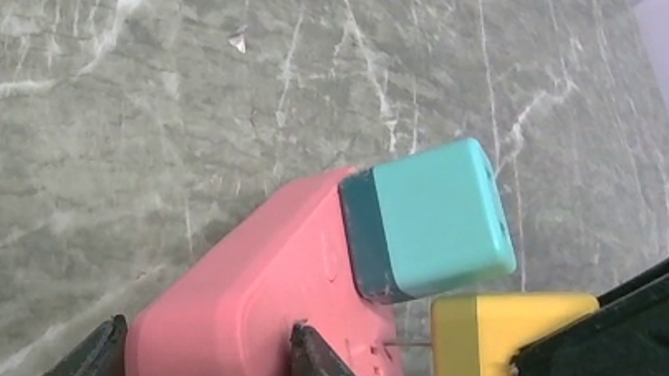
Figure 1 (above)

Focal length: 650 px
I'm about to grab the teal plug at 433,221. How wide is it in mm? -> 45 mm
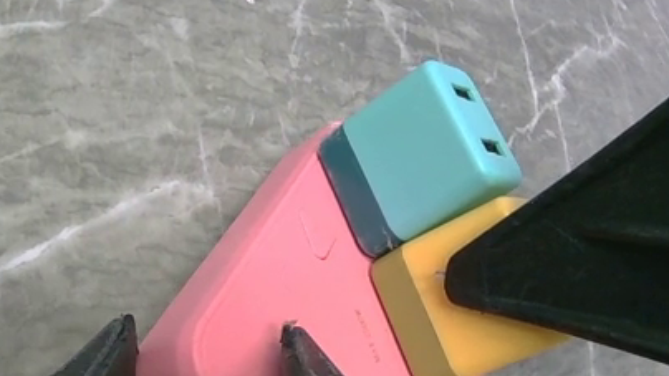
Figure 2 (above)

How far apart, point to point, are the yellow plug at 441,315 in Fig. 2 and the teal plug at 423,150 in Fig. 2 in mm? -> 46 mm
